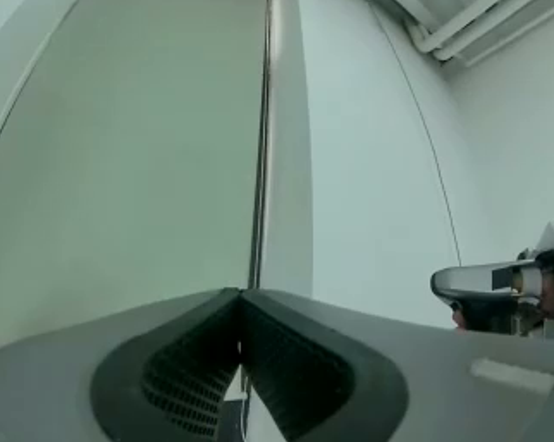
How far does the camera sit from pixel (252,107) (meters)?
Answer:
0.784
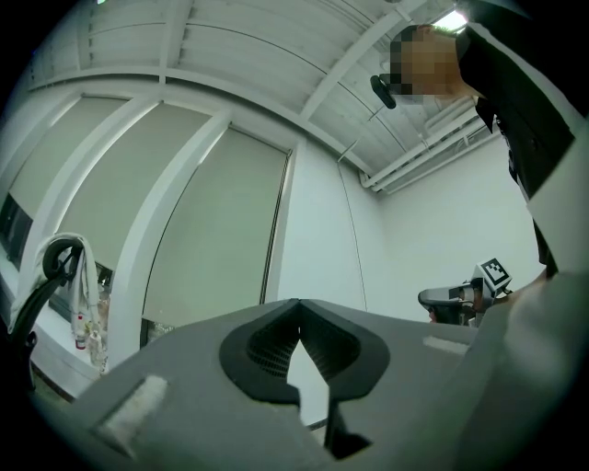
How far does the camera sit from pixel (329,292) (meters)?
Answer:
0.879
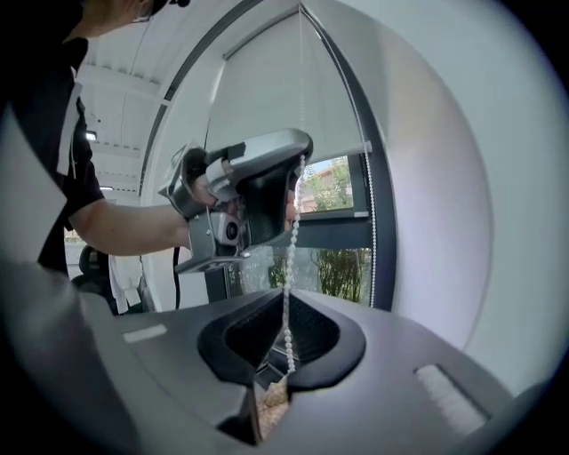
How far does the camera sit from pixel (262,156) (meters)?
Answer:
0.110
